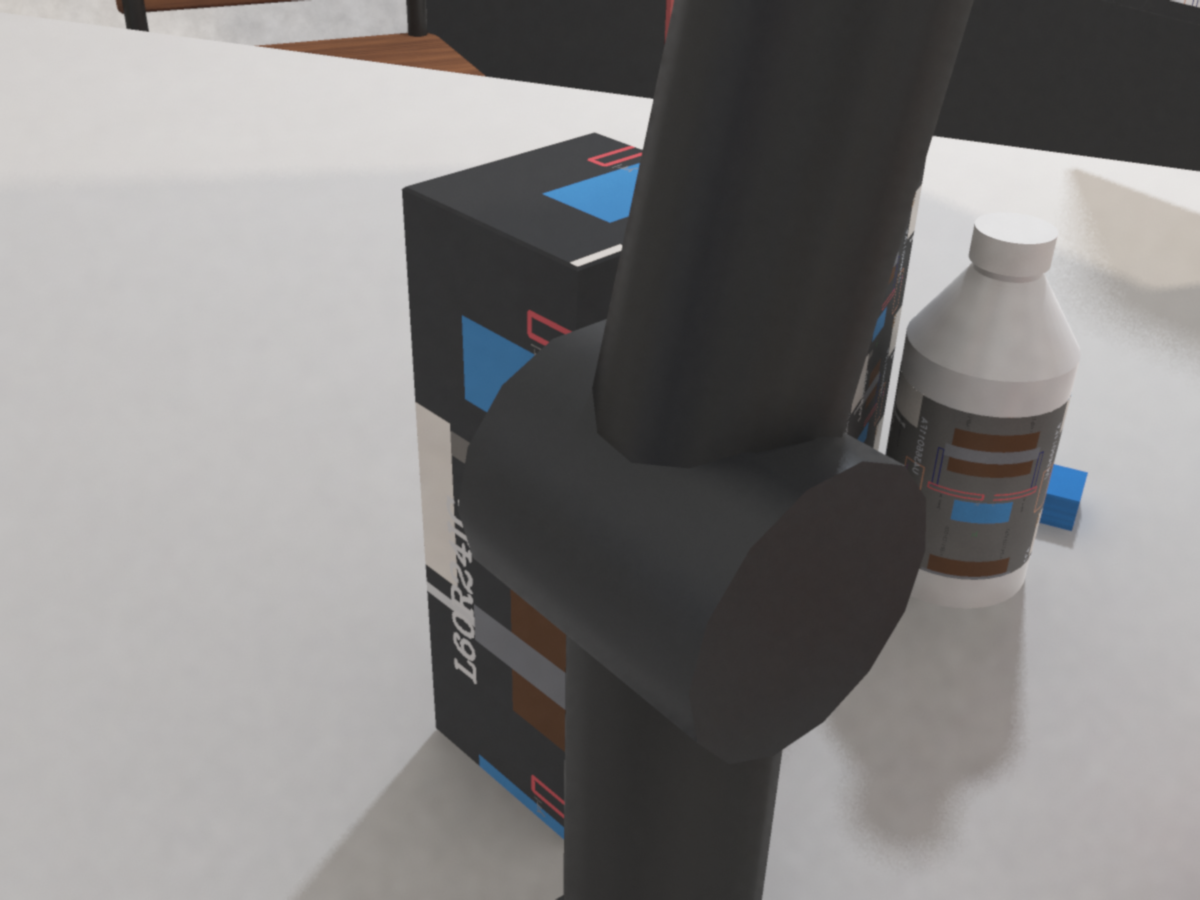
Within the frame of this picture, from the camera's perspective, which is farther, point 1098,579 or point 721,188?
point 1098,579

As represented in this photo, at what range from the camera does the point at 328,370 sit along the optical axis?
687 mm

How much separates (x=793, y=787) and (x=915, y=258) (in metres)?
0.475

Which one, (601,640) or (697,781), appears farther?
(697,781)

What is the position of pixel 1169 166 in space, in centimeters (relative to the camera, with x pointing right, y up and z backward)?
(88.6, 44.1, -199.5)

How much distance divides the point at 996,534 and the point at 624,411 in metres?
0.321

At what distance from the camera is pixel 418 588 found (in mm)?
532

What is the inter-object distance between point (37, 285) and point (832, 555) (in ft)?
2.193

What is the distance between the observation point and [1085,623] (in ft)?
1.716

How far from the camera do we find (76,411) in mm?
646

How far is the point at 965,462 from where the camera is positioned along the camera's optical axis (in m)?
0.493

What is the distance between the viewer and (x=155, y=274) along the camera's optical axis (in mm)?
784

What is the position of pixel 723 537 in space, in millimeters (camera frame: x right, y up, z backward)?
(21, -15, -214)

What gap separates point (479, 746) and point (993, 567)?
222 millimetres

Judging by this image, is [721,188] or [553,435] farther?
[553,435]

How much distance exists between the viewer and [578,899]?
0.977 ft

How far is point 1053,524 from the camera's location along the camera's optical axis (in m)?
0.580
